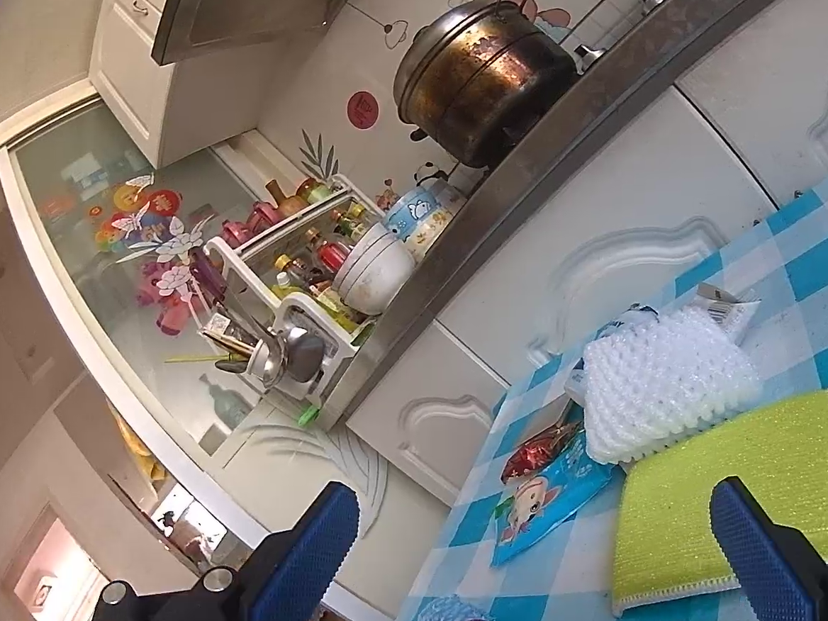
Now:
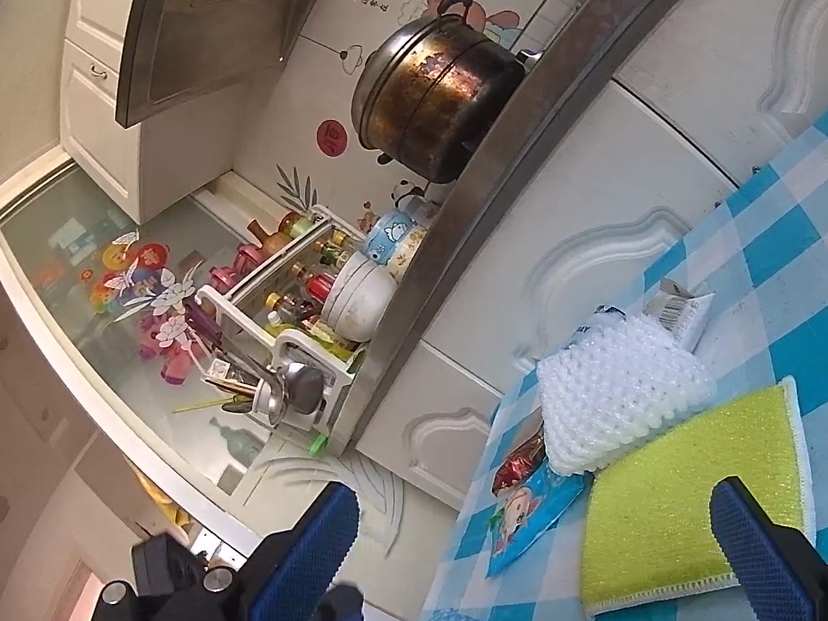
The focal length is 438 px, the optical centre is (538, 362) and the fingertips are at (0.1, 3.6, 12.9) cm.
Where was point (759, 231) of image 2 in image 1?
[802, 250]
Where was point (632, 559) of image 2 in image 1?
[678, 550]
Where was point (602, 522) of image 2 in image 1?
[641, 513]
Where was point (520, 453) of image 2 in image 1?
[538, 441]
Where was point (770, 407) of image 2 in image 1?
[824, 408]
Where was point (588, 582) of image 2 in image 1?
[622, 573]
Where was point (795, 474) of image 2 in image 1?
out of view
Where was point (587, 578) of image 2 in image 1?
[621, 570]
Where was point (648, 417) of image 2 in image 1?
[701, 408]
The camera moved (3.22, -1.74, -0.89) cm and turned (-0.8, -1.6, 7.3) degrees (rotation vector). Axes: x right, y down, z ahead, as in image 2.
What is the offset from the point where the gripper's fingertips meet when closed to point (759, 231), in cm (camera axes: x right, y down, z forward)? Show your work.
Match in image 1: (802, 250)
Lens distortion: too large to triangulate
Estimated depth: about 28.1 cm
Right of the camera: about 16.2 cm
Down from the camera: about -9.6 cm
From the fingertips = (right, down, depth) - fingertips = (16.2, -9.6, 28.1) - (0.1, 3.6, 12.9) = (16.1, -13.2, 15.2) cm
Between the fingers? no
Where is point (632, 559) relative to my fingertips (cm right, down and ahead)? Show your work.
Match in image 1: (678, 550)
Lens distortion: too large to triangulate
Estimated depth: about 17.5 cm
Right of the camera: about 4.1 cm
Down from the camera: about 8.7 cm
From the fingertips = (right, down, depth) - fingertips = (4.1, 8.7, 17.5) - (0.1, 3.6, 12.9) = (4.0, 5.1, 4.6) cm
Between the fingers? no
